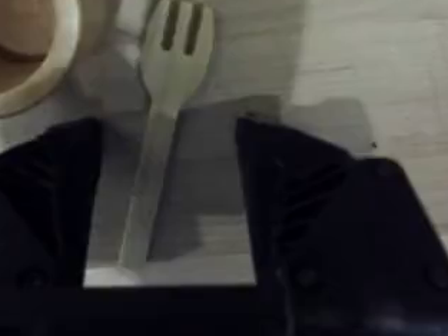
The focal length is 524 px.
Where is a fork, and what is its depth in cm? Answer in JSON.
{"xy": [172, 59], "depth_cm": 19.5}
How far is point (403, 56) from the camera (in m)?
0.200
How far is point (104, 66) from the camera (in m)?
0.203
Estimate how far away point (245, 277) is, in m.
0.226
